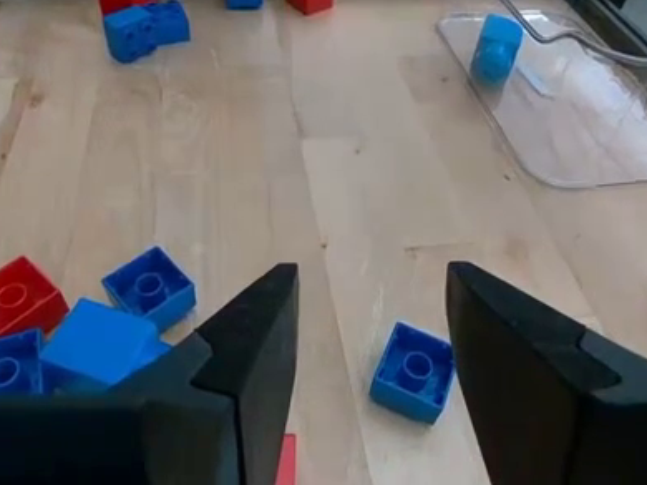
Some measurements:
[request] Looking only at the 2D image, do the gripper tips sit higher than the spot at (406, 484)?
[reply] Yes.
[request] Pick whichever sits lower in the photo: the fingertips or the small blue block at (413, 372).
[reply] The small blue block at (413, 372) is lower in the photo.
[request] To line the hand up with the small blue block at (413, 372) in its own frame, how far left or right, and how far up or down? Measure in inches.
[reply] To center the small blue block at (413, 372) on the tool axis, the gripper moves 1.3 inches to the right and 4.3 inches down.
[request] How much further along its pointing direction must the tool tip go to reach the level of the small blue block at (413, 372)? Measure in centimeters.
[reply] Around 10.6 centimeters forward.
